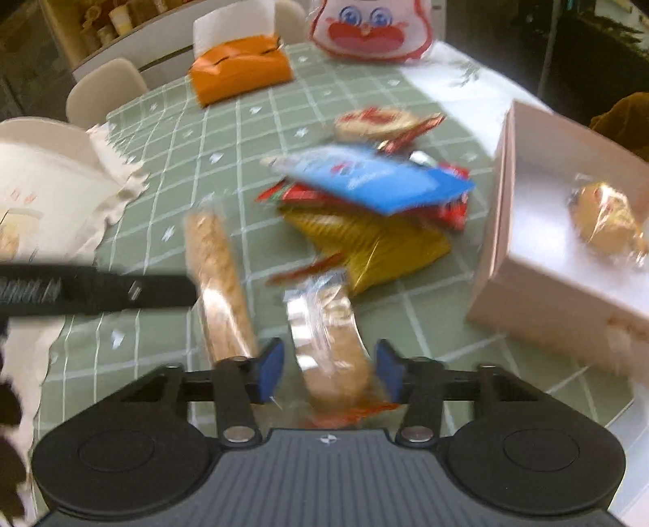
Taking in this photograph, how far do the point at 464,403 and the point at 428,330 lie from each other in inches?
2.01

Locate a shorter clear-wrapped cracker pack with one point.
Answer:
(329, 345)

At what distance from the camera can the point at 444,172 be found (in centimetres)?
19.0

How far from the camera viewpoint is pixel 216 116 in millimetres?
365

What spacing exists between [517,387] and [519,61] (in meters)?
2.39

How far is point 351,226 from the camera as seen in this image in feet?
0.63

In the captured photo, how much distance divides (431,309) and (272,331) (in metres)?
0.10

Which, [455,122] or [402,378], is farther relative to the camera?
[455,122]

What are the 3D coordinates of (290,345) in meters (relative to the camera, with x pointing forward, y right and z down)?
(0.184, -0.024, 0.045)

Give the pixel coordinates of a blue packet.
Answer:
(377, 178)

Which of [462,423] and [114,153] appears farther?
[114,153]

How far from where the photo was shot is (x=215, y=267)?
0.604ft

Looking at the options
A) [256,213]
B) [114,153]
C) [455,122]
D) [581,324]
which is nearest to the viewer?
[581,324]

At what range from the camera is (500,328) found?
167 millimetres

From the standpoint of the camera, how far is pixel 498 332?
0.17 meters

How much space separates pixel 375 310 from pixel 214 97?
0.41 meters

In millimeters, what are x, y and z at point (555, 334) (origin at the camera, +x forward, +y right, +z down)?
(141, 135, 36)

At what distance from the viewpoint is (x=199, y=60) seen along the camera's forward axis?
350 mm

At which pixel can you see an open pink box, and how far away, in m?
(527,308), 0.138 m

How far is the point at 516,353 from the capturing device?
0.16 metres
